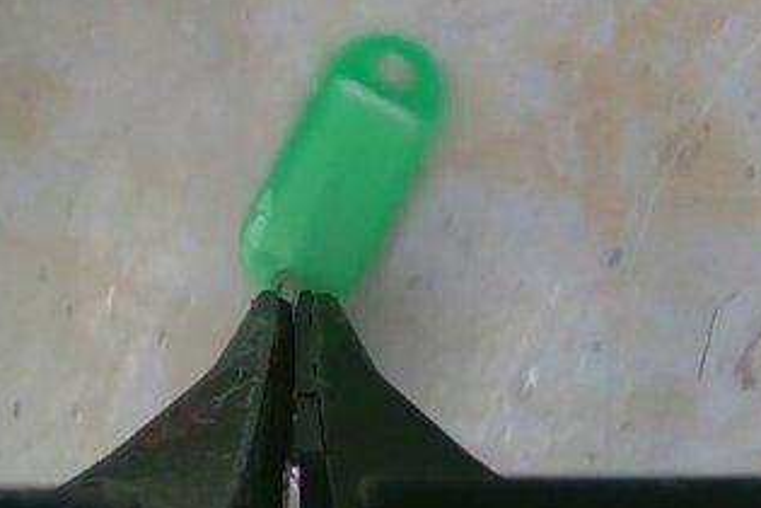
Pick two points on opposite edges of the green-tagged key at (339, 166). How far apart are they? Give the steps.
True span ≈ 2.2 cm
Endpoints: (287, 141), (404, 199)
Span in pixels = √((404 − 287)² + (199 − 141)²) = 131 px
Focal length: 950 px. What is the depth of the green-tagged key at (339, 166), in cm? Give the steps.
Distance = focal length × true span ÷ span in pixels = 950 × 2.2 ÷ 131 = 16.0 cm
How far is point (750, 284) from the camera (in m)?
0.161
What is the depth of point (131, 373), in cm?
16.1
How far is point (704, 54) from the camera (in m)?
0.161
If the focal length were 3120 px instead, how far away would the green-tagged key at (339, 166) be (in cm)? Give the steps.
Distance = focal length × true span ÷ span in pixels = 3120 × 2.2 ÷ 131 = 52.4 cm
